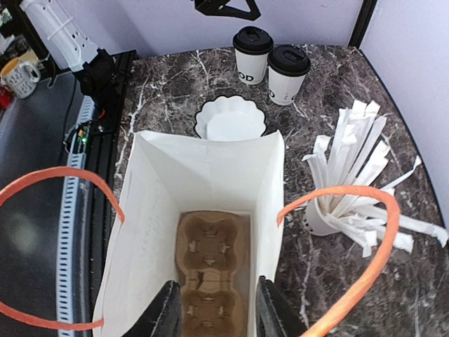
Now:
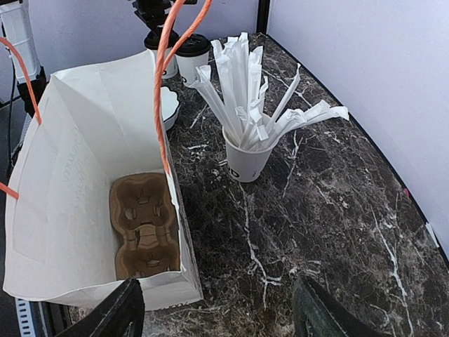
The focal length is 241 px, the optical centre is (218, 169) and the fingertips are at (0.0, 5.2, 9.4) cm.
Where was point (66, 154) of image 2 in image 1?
[146, 221]
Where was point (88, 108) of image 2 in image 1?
[179, 169]
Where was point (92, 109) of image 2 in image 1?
[184, 171]
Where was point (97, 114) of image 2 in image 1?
[189, 175]
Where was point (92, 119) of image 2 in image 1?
[180, 177]
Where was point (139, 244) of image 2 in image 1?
[201, 287]
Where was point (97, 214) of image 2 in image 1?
[165, 261]
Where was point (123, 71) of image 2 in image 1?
[236, 147]
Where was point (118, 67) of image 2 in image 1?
[230, 143]
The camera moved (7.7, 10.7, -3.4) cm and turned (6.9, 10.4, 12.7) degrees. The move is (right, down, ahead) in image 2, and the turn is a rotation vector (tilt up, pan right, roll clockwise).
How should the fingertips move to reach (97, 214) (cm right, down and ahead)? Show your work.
In image 1: (165, 261)
Lens distortion: noticeable, but triangulation still works here
Without the rotation = (165, 261) rotated by (-6.9, -10.4, -12.7) degrees = (140, 318)
Disparity in y = 318 - 214 = 104 px
Pixels from centre = 318 - 169 = 149 px
Depth = (focal length * move down - pixels from centre * move ahead) / disparity = (241 * 10.7 - 149 * (-3.4)) / 104 = (2578.7 - (-506.6)) / 104 = 3085.3 / 104 = 29.7 cm
Right of the camera ~ -16.4 cm
Down from the camera ~ 6.2 cm
Offset = (right, down, depth) - fingertips = (-16.4, 6.2, 29.7) - (0.0, 5.2, 9.4) = (-16.4, 1.0, 20.3) cm
Between the fingers? no
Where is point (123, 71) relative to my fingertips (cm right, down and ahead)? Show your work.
In image 1: (236, 147)
Lens distortion: too large to triangulate
Depth ~ 21.6 cm
Right of the camera ~ -9.5 cm
Down from the camera ~ -9.7 cm
Offset = (right, down, depth) - fingertips = (-9.5, -9.7, 21.6) - (0.0, 5.2, 9.4) = (-9.5, -14.9, 12.2) cm
Between the fingers? no
